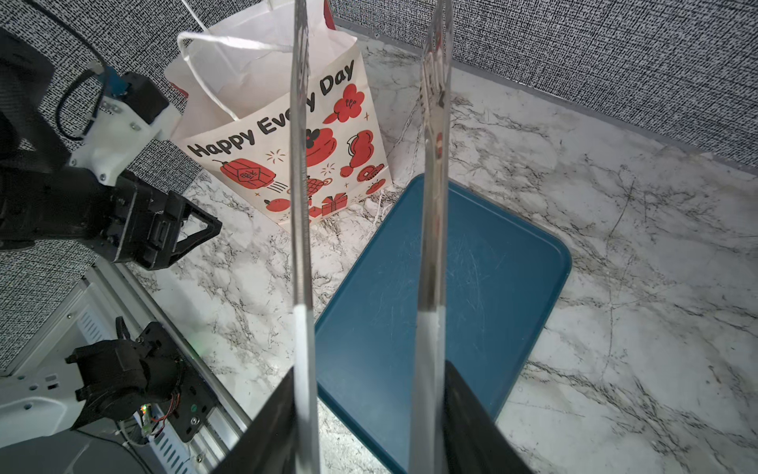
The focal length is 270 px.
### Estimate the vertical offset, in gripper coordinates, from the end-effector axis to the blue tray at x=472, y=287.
6.5 inches down.

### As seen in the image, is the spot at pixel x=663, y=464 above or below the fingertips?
Below.

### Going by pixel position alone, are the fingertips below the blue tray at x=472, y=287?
Yes.

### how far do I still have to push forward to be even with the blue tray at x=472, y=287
10.4 inches.

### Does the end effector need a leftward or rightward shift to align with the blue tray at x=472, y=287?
Right.

